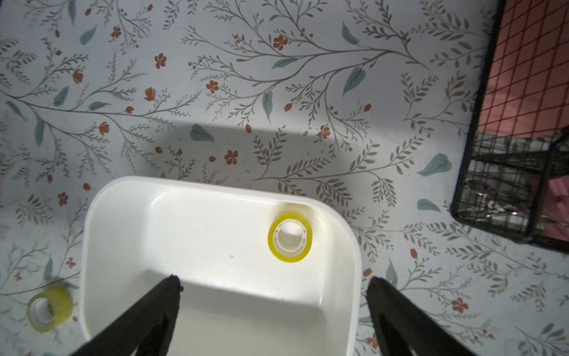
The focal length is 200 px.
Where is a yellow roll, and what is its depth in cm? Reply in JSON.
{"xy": [50, 306], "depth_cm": 25.0}
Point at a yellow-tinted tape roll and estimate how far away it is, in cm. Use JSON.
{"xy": [287, 215], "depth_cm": 20.5}
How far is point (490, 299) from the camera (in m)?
0.20
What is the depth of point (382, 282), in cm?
8.7
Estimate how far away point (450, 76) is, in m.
0.20
